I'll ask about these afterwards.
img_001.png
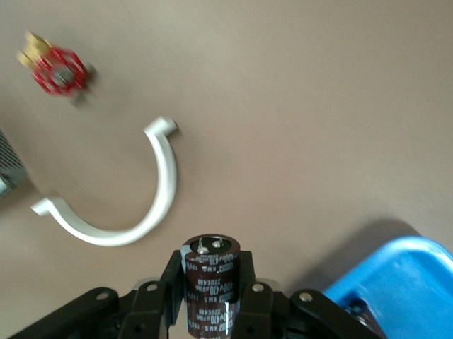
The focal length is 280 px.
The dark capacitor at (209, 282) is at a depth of 14 cm.
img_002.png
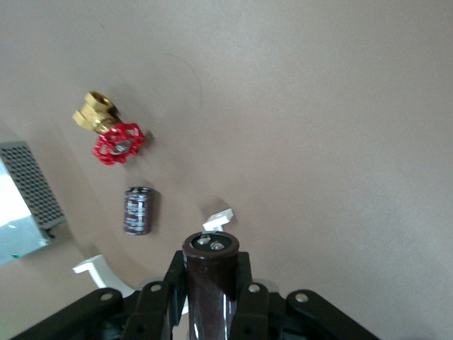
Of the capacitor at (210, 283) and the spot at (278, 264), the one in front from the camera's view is the capacitor at (210, 283).
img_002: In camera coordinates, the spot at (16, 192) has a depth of 29 cm.
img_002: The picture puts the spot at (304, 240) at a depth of 28 cm.
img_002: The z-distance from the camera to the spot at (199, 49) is 26 cm.
